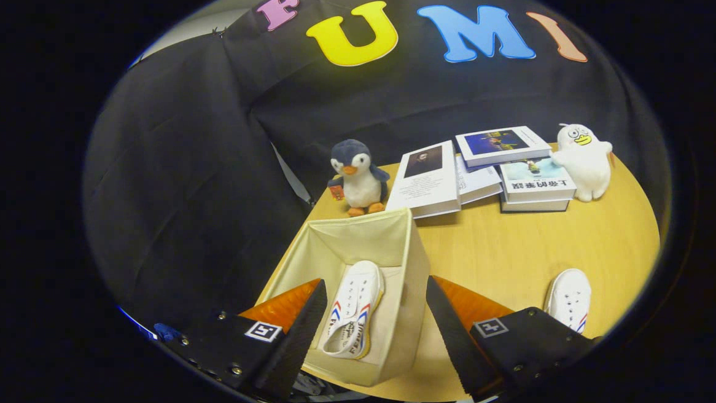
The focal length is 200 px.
Looking at this photo, would you say the round wooden table at (529, 250) is nearer to the camera than the spot at (521, 193)?
Yes.
Please tell me whether the spot at (339, 247) or the penguin plush at (357, 178) is farther from the camera.
The penguin plush at (357, 178).
Give me the depth of the spot at (350, 61). Measure in millimeters.
Approx. 567 mm.
How far away does the spot at (298, 258) sit from the point where this was shot? Measure in millimeters.
Approx. 315 mm.
How far does the spot at (297, 189) lie from the point of view of this shot? Measure in millimeters.
Approx. 1105 mm.
what depth is the spot at (447, 317) at
Measure in millimeters.
Approx. 89 mm.
